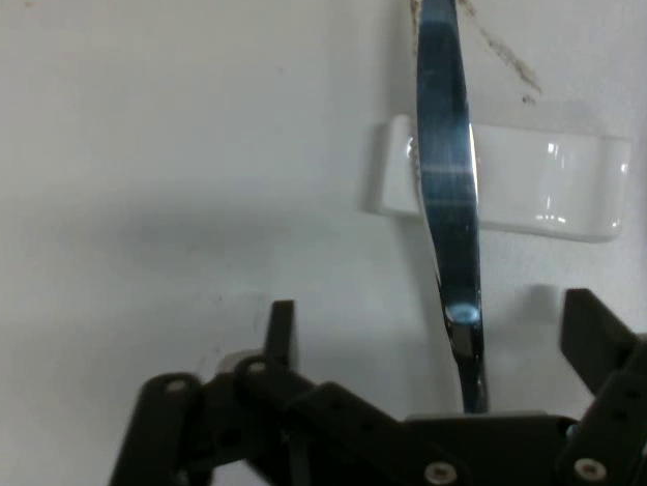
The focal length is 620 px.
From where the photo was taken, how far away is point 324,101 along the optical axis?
0.708 ft

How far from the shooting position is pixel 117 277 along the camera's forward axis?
223 millimetres

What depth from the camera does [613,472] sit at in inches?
3.56

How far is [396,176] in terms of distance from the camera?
0.199m

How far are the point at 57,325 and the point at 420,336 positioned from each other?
0.128m

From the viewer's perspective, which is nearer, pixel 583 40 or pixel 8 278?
pixel 583 40

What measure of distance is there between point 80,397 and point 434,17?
0.575ft

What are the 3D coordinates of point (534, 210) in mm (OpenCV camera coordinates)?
(65, -10, 193)

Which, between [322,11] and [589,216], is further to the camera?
[322,11]

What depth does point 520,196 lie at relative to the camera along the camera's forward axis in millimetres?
193

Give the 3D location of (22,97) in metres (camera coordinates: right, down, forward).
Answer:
(-0.108, -0.052, 0.228)

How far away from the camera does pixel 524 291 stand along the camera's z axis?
20.7 cm

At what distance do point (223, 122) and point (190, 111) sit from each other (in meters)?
0.012

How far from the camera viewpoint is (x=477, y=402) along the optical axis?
20.3 centimetres

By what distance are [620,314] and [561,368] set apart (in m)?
0.026

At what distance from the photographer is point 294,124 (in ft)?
0.711

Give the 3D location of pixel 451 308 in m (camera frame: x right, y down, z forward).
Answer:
(0.040, 0.020, 0.195)

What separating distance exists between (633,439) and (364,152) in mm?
135

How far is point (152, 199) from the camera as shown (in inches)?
8.73
